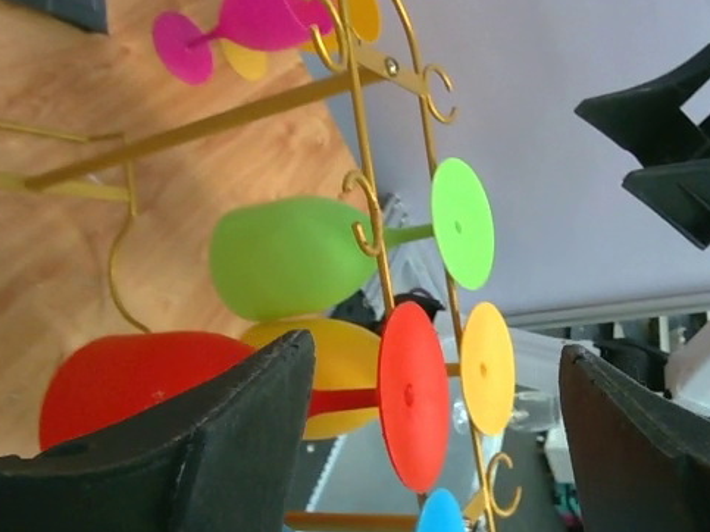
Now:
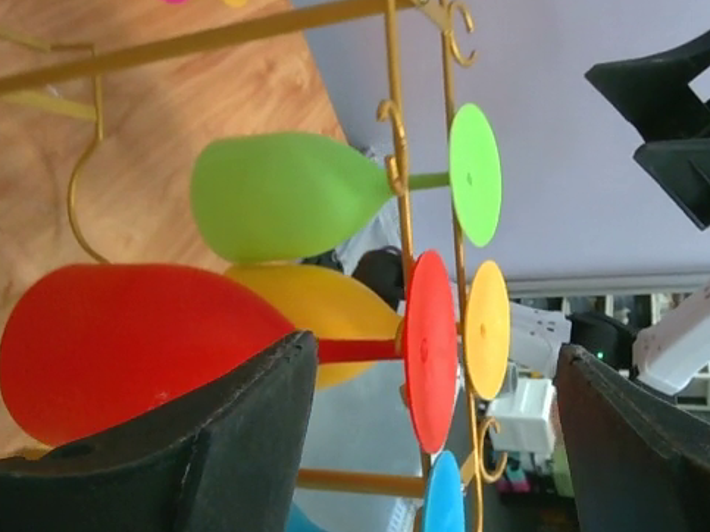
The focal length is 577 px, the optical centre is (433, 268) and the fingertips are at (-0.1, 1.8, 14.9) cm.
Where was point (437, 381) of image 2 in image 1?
[425, 423]
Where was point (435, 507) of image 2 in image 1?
out of view
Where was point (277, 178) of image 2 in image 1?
[283, 242]
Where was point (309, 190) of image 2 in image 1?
[313, 250]
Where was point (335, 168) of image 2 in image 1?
[338, 228]
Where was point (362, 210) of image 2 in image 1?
[363, 265]
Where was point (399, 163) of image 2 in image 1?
[373, 225]
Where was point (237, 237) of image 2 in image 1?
[252, 298]
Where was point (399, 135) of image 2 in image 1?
[372, 200]
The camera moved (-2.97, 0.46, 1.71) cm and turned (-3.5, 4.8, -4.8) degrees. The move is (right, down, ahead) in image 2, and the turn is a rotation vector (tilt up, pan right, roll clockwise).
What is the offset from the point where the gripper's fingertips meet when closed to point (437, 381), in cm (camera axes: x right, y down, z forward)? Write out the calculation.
Match in image 1: (425, 423)
Lens distortion: small
Without the rotation = (425, 423) rotated by (3.5, -4.8, 4.8) degrees = (366, 383)
Parallax in x = 366 - 437 = -71 px
Pixels from centre = 366 - 433 = -67 px
Depth = (focal length * move right - pixels from centre * move ahead) / parallax = (577 * (-2.97) - (-67) * 1.71) / (-71) = (-1713.69 - (-114.57)) / (-71) = -1599.12 / (-71) = 22.5 cm
Right of the camera = (x - centre x) * depth / focal length = (437 - 433) * 22.5 / 577 = 0.2 cm
Down from the camera = (y - centre y) * depth / focal length = (381 - 268) * 22.5 / 577 = 4.4 cm
From the fingertips = (right, down, depth) - fingertips = (0.2, 4.4, 22.5) - (-0.1, 1.8, 14.9) = (0.3, 2.6, 7.6) cm
Between the fingers? no
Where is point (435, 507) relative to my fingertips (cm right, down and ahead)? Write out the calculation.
Match in image 1: out of view, so can't triangulate
Estimated depth: about 21.3 cm
Right of the camera = (x - centre x) * depth / focal length = (435 - 433) * 21.3 / 577 = 0.1 cm
Down from the camera = (y - centre y) * depth / focal length = (507 - 268) * 21.3 / 577 = 8.8 cm
From the fingertips = (right, down, depth) - fingertips = (0.1, 8.8, 21.3) - (-0.1, 1.8, 14.9) = (0.2, 7.0, 6.4) cm
Between the fingers? no
